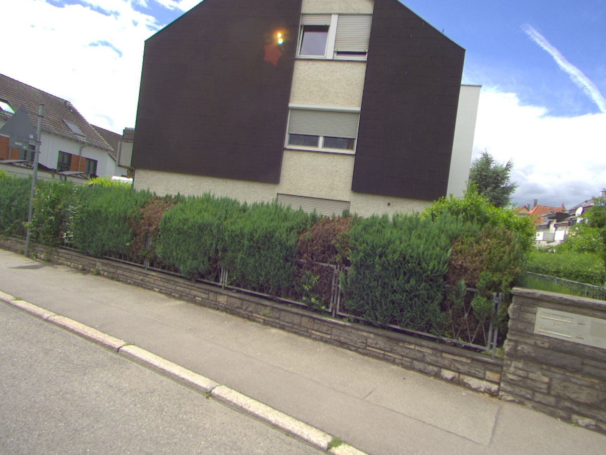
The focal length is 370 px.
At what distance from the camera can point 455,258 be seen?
14.3 ft

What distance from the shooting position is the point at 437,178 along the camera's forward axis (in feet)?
35.1

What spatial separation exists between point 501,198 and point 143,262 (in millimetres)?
36059

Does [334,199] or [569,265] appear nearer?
[334,199]

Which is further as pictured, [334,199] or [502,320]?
[334,199]

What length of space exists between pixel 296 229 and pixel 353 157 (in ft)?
21.1

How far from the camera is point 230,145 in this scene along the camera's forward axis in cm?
1236

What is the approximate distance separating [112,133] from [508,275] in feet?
182

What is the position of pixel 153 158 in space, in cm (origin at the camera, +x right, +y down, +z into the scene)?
(-510, -226, 1306)

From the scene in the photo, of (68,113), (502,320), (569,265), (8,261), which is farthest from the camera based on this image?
(68,113)

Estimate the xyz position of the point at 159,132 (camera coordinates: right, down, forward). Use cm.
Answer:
(-488, -309, 1302)

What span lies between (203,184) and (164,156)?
64.0 inches

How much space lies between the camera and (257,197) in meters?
12.2

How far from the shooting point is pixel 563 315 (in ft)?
11.6

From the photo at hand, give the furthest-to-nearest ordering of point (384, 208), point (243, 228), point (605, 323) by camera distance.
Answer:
point (384, 208)
point (243, 228)
point (605, 323)

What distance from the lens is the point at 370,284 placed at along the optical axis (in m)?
4.75

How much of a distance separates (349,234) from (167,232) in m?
3.47

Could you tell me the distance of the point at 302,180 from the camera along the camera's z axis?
11.8 m

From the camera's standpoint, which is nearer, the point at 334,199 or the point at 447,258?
the point at 447,258

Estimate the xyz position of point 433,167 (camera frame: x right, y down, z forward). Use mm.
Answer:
(3792, -1677, 10710)

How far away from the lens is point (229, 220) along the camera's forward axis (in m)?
6.28

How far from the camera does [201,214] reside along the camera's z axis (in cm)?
667

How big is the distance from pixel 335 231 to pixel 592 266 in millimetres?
14277
